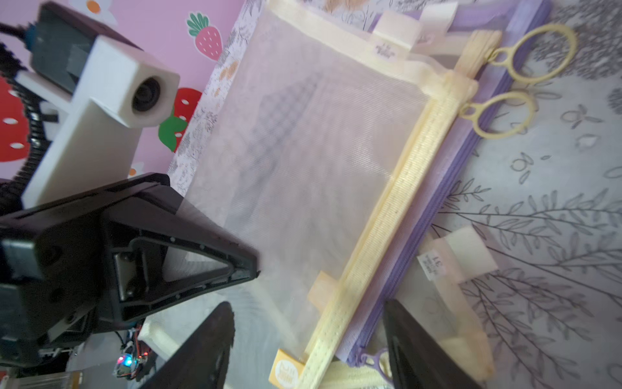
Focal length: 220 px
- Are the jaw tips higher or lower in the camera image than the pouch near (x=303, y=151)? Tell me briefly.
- The jaw tips are lower in the camera image.
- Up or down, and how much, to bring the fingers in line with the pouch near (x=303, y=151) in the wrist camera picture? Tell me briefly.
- 2.0 in up in the wrist view.
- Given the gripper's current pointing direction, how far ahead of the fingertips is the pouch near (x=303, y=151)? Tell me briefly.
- Roughly 2.3 in.
